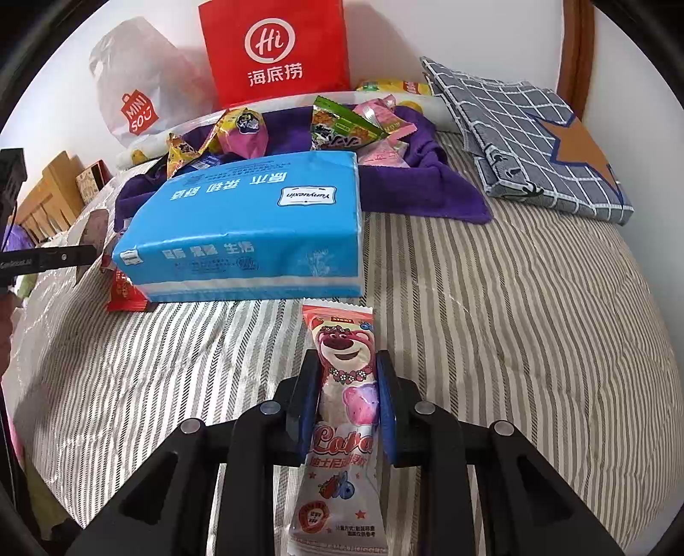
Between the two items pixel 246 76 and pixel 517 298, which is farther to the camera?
pixel 246 76

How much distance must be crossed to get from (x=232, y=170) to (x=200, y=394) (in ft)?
0.445

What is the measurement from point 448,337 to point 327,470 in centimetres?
9.4

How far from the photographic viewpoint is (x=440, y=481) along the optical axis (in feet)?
0.157

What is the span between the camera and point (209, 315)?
5.98 inches

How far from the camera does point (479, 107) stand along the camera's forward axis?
22.3 cm

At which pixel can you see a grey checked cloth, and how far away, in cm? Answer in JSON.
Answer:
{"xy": [530, 137], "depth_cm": 24.0}

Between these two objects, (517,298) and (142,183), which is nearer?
(517,298)

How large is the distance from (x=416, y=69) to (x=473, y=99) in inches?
8.89

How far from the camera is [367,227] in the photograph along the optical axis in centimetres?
19.2

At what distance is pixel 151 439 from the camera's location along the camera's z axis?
0.103 metres

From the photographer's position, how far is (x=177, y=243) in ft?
0.370

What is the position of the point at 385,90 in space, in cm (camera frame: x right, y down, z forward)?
(6.1, -32.4, 33.3)

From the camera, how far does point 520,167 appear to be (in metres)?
0.190

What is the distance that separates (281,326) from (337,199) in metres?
0.076

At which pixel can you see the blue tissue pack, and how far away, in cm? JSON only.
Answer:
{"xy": [252, 231], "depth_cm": 11.1}

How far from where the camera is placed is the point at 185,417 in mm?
112

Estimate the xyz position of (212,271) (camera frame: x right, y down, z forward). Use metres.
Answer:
(-0.073, -0.011, 0.130)

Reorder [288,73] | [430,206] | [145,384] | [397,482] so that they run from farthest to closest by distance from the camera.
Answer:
[288,73] > [430,206] > [145,384] > [397,482]

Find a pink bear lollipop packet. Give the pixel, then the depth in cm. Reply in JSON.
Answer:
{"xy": [345, 394], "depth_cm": 10.0}
